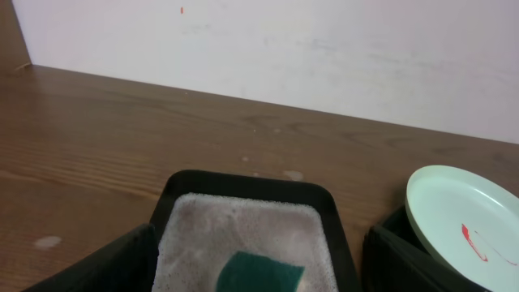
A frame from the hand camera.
| the green sponge at [259, 272] up/down offset (gripper frame) | 12.2 cm down |
| forward distance from the fingertips along the approach axis to the green sponge at [259, 272] | 8.2 cm |
